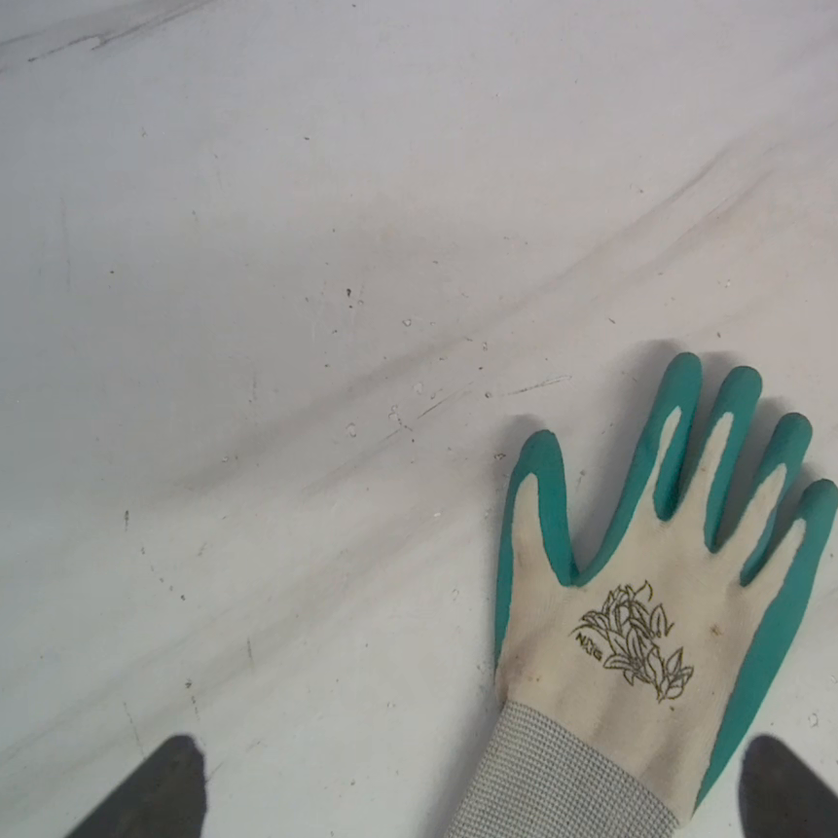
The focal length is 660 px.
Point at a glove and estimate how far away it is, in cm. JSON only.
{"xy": [642, 648], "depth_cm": 25.4}
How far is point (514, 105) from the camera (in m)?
0.34
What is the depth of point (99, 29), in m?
0.34
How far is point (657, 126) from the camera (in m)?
0.34
